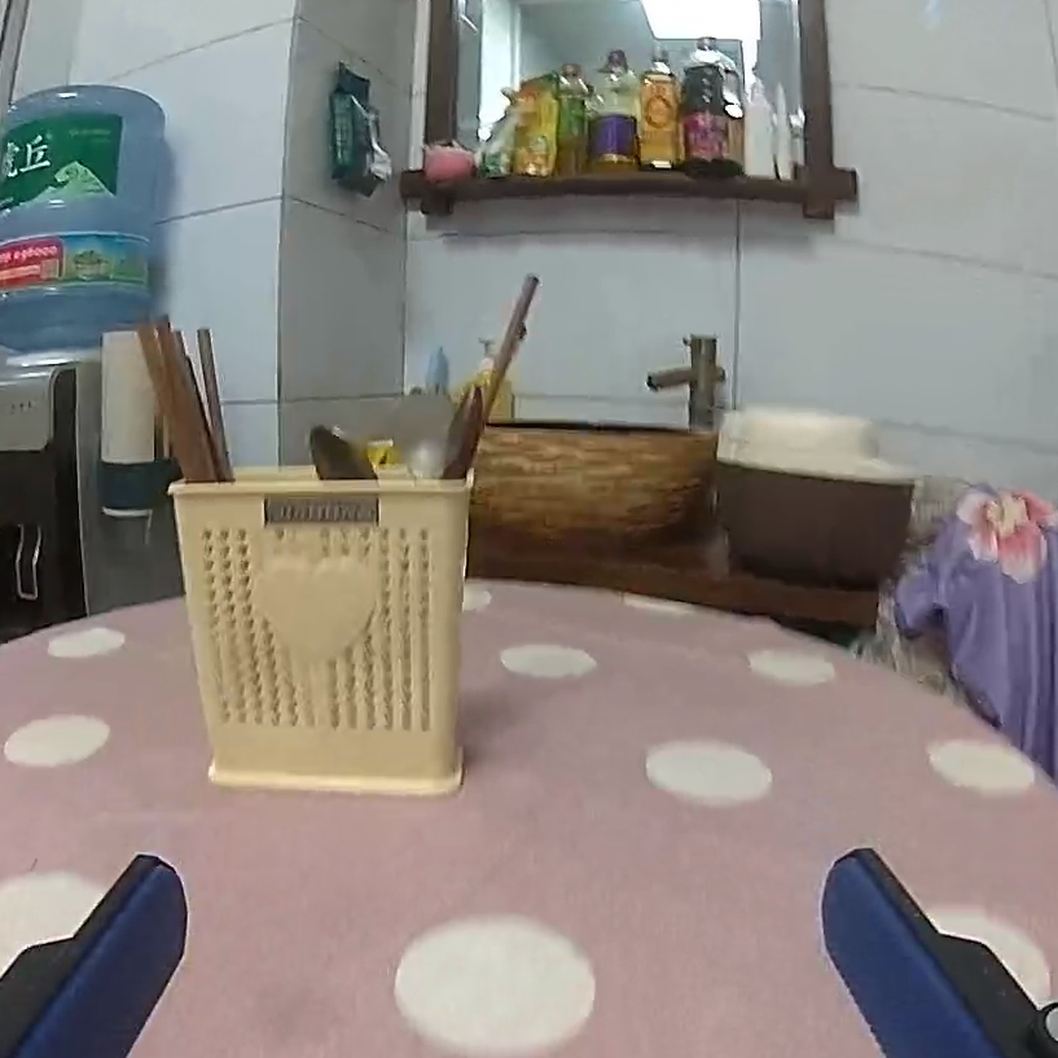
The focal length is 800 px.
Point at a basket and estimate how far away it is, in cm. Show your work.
Pixel: (321, 592)
Edge pixels: (192, 628), (459, 634)
Size in the image = sqrt((459 - 192)**2 + (634 - 628)**2) = 267 px
Physical size ~ 13.0 cm
Distance = focal length * physical size / size in the image = 800 * 13.0 / 267 = 39.0 cm
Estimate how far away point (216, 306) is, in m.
1.037
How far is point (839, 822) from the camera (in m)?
0.364
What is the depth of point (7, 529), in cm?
95.5
